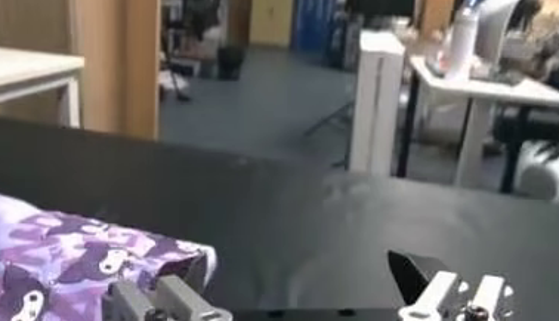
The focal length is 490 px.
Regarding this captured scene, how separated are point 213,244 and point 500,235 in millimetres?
300

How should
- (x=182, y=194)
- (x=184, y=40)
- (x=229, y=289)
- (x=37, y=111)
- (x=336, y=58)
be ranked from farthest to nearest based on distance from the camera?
(x=336, y=58)
(x=184, y=40)
(x=37, y=111)
(x=182, y=194)
(x=229, y=289)

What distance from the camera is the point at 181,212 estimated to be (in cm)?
51.1

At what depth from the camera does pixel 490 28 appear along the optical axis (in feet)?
7.176

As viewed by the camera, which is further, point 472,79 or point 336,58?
point 336,58

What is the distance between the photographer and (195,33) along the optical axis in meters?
5.512

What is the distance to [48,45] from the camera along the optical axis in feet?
6.855

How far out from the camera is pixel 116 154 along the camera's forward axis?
65.4cm

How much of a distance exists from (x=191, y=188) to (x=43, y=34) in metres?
1.855

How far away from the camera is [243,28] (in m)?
6.887

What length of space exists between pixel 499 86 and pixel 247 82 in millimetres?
3972

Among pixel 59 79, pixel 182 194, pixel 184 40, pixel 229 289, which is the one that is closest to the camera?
pixel 229 289

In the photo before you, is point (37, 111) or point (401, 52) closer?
point (401, 52)

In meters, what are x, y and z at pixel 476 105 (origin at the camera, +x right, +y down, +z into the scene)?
(0.581, -0.161, 1.429)

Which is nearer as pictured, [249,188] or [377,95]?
[249,188]

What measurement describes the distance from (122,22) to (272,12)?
4.549 m

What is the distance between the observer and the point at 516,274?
0.448 meters

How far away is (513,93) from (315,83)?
4099 mm

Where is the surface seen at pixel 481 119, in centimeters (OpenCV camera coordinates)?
(60.2, -12.4, 144.9)

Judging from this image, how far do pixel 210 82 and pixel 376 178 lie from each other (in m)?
4.550

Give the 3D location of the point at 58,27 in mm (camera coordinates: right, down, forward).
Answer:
(-942, -567, 2049)

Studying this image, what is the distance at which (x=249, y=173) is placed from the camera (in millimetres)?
627

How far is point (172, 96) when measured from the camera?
430.5 cm
